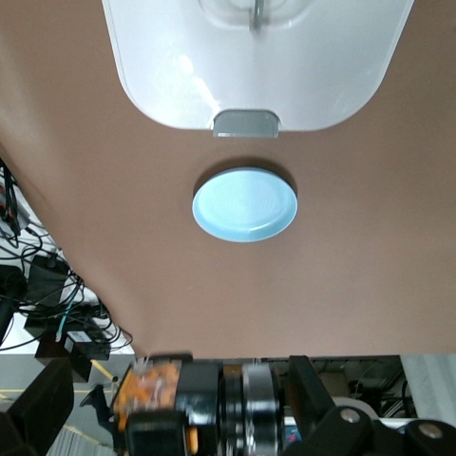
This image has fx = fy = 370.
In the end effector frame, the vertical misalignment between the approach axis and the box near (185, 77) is one hundred seventy-six millimetres up.
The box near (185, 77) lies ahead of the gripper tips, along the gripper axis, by one hundred eighty-six millimetres.
